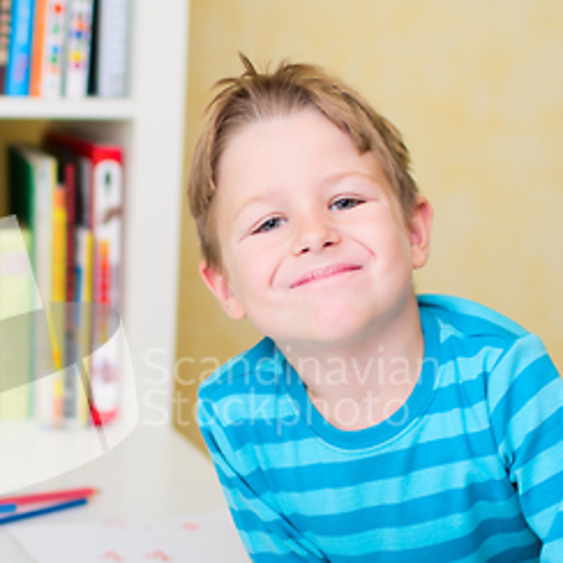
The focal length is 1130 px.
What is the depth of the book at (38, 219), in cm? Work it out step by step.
Endpoints: (42, 150), (42, 300)
True size ≈ 16.8 cm
Size in pixels = 300 − 150 = 150 px
Distance = focal length × true size ÷ size in pixels = 1130 × 16.8 ÷ 150 = 126.6 cm
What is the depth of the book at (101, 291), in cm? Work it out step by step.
Endpoints: (72, 134), (114, 418)
True size ≈ 32.0 cm
Size in pixels = √((114 − 72)² + (418 − 134)²) = 287 px
Distance = focal length × true size ÷ size in pixels = 1130 × 32.0 ÷ 287 = 126.0 cm
